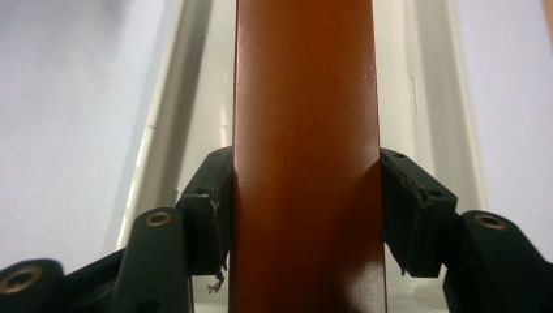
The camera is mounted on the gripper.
<question>What distance is the point at (367, 197) from the camera at?</question>
<answer>3.2 inches.</answer>
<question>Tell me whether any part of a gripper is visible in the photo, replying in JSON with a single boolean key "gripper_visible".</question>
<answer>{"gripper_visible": true}</answer>
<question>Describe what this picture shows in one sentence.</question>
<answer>A long, glossy reddish-brown block sits between two black gripper fingers above a white tray on a pale surface.</answer>
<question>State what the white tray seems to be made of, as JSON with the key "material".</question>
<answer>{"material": "plastic"}</answer>
